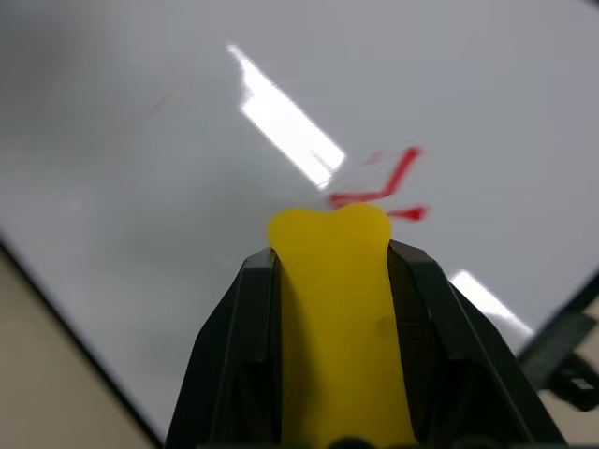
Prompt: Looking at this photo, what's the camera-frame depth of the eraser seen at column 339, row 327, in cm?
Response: Approximately 8.7 centimetres.

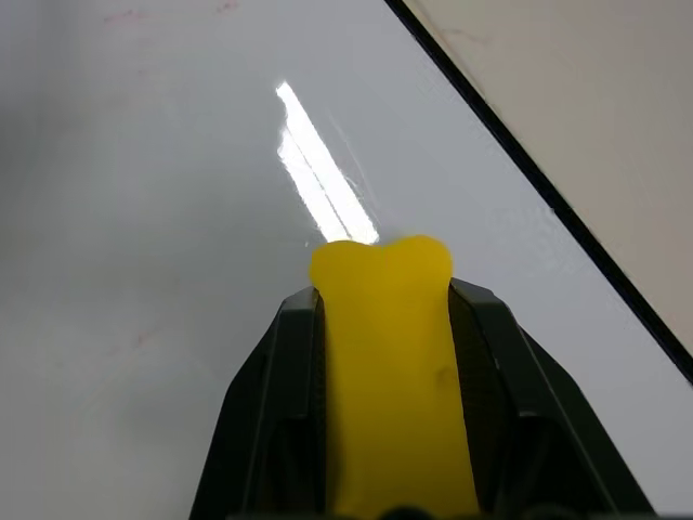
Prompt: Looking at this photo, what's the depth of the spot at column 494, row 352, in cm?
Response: Approximately 6.8 centimetres.

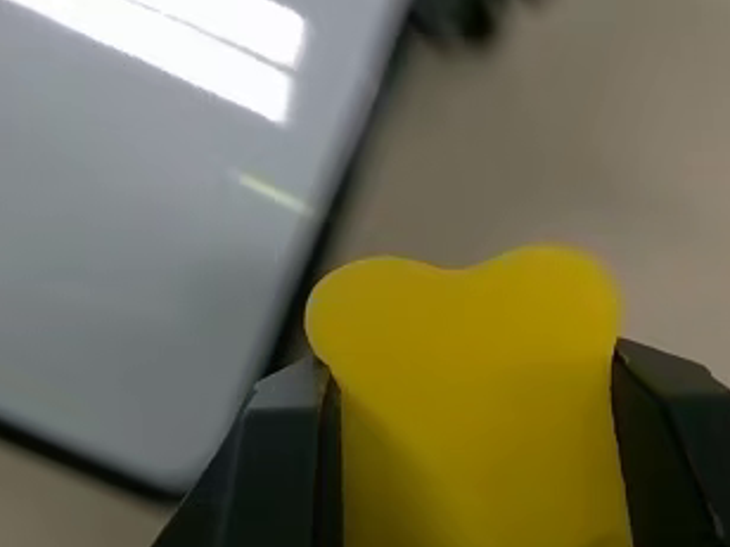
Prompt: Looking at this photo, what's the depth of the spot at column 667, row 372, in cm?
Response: Approximately 8.6 centimetres.

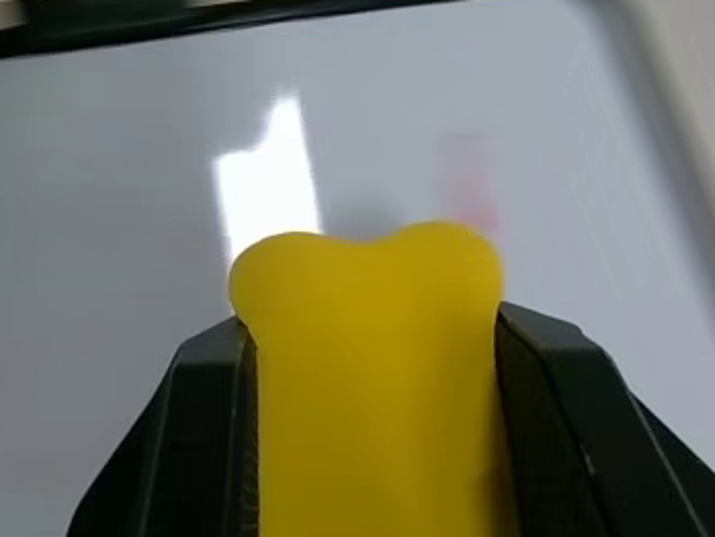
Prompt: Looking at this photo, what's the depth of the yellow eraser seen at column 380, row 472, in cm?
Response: Approximately 8.5 centimetres.

